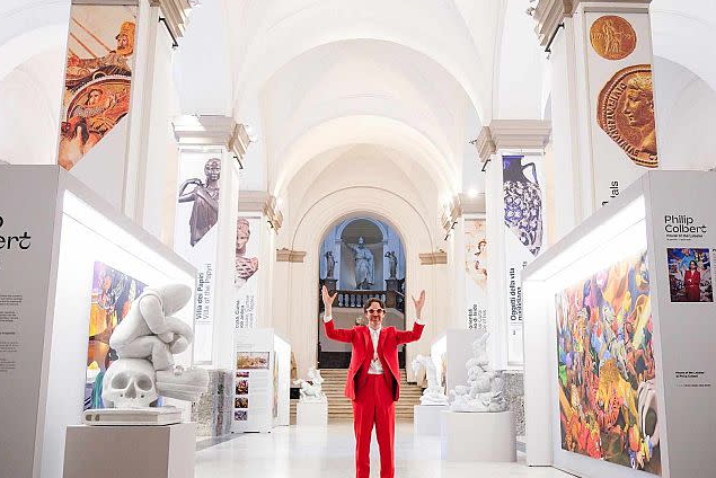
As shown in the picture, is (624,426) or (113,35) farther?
(113,35)

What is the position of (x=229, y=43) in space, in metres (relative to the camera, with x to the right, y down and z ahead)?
(-2.30, -3.50, 13.39)

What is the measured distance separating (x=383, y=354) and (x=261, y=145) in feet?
46.8

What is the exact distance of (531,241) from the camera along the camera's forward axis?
1316 cm

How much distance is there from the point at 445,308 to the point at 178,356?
1772 centimetres

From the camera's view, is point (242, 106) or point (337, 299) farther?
point (337, 299)

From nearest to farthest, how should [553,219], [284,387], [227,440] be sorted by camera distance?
[227,440]
[553,219]
[284,387]

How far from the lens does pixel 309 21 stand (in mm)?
15445

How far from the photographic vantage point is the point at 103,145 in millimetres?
8179

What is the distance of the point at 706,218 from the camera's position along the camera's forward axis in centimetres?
493

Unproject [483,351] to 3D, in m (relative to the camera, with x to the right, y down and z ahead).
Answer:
(1.79, 1.61, 10.61)

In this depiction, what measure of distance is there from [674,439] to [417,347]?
23.2m

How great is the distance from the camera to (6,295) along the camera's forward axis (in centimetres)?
466

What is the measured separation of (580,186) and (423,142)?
45.3ft

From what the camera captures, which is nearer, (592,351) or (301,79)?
(592,351)

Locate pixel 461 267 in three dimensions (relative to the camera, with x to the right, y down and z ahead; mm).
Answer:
(2736, 762, 19620)

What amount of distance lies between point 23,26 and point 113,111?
7139 millimetres

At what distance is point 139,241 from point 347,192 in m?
22.8

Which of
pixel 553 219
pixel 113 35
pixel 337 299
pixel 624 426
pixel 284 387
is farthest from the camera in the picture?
pixel 337 299

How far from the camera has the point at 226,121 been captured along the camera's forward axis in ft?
44.6

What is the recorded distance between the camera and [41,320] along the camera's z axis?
4.62m

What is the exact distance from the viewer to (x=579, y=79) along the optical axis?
8.48m

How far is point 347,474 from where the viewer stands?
24.9 feet
